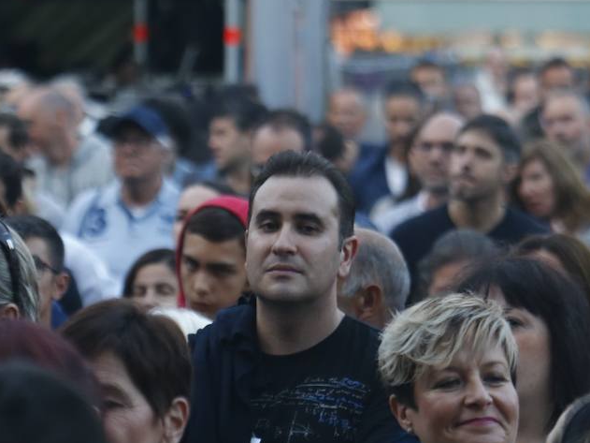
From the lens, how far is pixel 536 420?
33.4ft

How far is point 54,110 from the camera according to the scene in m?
22.0

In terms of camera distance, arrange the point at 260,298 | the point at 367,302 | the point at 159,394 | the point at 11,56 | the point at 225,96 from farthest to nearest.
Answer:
the point at 11,56
the point at 225,96
the point at 367,302
the point at 260,298
the point at 159,394

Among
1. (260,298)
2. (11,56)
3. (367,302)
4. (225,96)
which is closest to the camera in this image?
(260,298)

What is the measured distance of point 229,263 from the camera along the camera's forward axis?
12735mm

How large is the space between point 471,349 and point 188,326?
2861mm

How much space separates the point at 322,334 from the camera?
32.7 ft

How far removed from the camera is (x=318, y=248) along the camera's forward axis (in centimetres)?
1017

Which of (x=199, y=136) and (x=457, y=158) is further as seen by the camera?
(x=199, y=136)

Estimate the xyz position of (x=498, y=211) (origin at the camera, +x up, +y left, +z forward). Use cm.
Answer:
(5, -94, 1684)

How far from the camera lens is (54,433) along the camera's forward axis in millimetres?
4798

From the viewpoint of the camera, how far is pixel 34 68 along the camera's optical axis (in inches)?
1328

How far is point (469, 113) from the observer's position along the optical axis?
2996 centimetres

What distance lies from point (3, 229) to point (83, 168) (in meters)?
13.3

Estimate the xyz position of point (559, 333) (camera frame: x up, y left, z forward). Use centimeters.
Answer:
(-32, -75, 1032)

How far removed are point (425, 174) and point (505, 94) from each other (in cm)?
2538

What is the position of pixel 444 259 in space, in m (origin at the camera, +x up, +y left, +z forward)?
(-0.14, -0.56, 13.52)

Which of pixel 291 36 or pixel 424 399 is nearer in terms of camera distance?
pixel 424 399

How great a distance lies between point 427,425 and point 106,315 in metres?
1.26

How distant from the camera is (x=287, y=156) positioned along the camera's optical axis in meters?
10.6

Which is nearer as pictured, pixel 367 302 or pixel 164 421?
pixel 164 421

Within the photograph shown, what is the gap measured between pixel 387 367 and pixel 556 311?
1.69 meters

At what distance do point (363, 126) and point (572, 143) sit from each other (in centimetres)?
873
